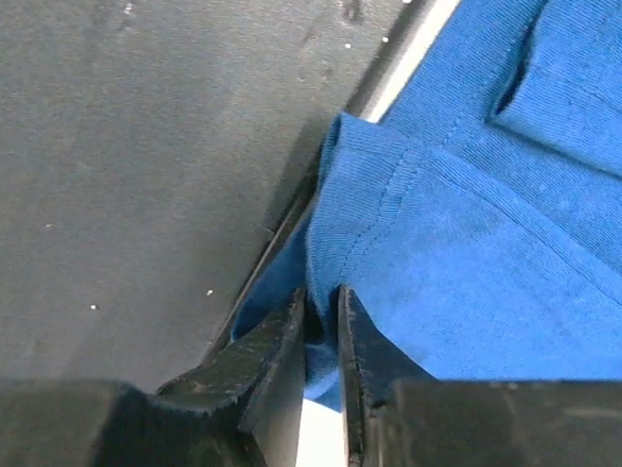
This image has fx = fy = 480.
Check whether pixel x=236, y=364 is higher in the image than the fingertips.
no

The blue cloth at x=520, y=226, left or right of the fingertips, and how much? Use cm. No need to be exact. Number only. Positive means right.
6

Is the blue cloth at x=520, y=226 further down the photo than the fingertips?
no

